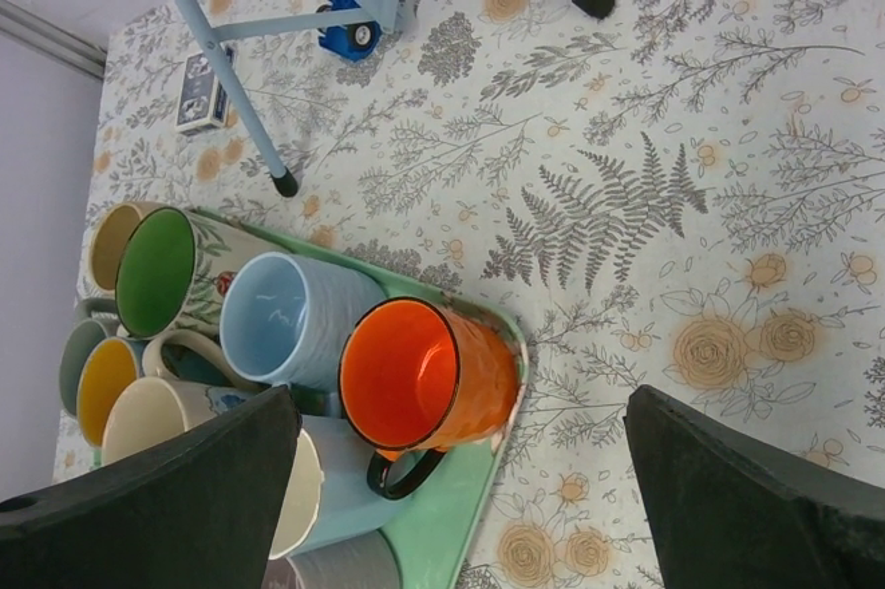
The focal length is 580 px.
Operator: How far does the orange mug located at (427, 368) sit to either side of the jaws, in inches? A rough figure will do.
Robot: Left 1 inch
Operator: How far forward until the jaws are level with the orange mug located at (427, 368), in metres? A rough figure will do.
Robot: 0.16 metres
